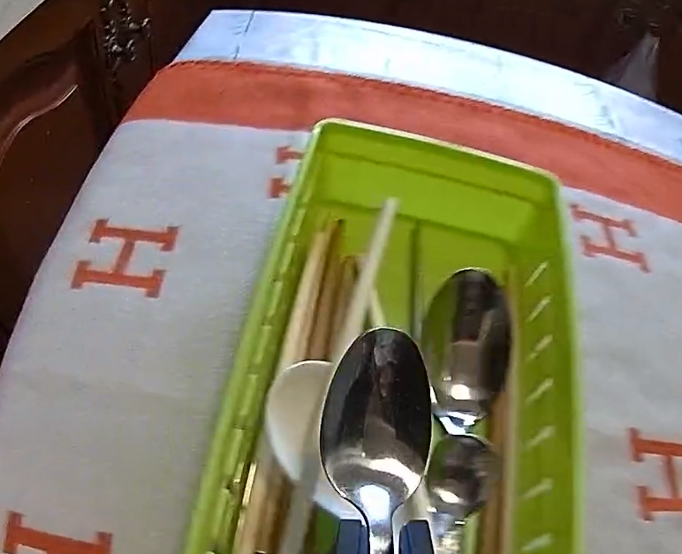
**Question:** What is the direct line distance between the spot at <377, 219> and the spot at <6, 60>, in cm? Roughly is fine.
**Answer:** 30 centimetres

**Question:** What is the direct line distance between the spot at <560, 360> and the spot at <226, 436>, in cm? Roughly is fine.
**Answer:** 12 centimetres

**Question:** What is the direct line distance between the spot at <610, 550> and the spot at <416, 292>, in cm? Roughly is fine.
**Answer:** 14 centimetres

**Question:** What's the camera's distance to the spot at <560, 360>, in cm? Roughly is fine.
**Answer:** 19 centimetres

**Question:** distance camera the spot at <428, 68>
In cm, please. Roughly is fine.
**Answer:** 40 centimetres

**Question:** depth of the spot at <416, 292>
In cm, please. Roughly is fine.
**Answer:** 25 centimetres

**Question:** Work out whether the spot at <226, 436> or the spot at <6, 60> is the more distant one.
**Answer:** the spot at <6, 60>

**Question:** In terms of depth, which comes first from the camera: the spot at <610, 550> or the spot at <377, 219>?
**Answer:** the spot at <610, 550>

